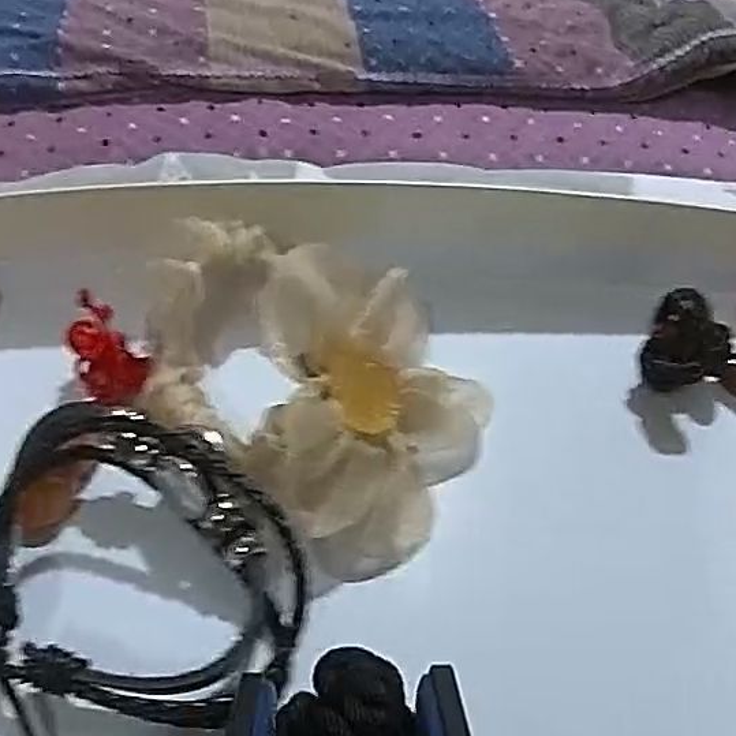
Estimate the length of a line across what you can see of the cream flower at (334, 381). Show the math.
Actual span ≈ 6.5 cm
Edges: (266, 282), (431, 523)
Apparent span = sqrt((431 - 266)^2 + (523 - 282)^2) = 292 px
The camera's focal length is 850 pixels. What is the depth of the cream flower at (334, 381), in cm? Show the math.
Distance from the camera = focal length * actual span / apparent span = 850 * 6.5 / 292 = 18.9 cm
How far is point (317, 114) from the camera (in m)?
0.793
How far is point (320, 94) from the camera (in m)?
0.802
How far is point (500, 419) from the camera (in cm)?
21.0
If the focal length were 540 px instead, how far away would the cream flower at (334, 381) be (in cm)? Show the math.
Distance from the camera = focal length * actual span / apparent span = 540 * 6.5 / 292 = 12.0 cm
